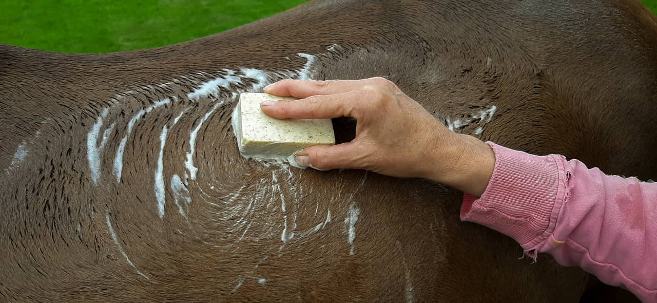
1. Give an estimate of the overall length of the white soap bar near <275, 131>.
9.0 cm.
2. What's the distance to the white soap bar near <275, 131> from the camera position?
64.4 cm.
